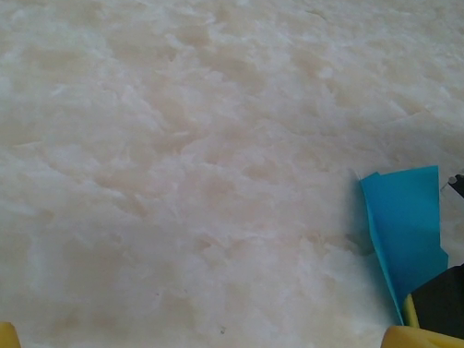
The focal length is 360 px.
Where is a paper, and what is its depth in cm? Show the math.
Location: (402, 198)
Opposite edges: (375, 250), (439, 242)
Apparent size = √((439 − 375)² + (250 − 242)²) = 64 px
True size ≈ 5.4 cm
Depth = focal length × true size ÷ apparent size = 360 × 5.4 ÷ 64 = 30.4 cm
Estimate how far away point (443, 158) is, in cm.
38.5
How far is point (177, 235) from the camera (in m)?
0.288
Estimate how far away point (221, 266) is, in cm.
28.3
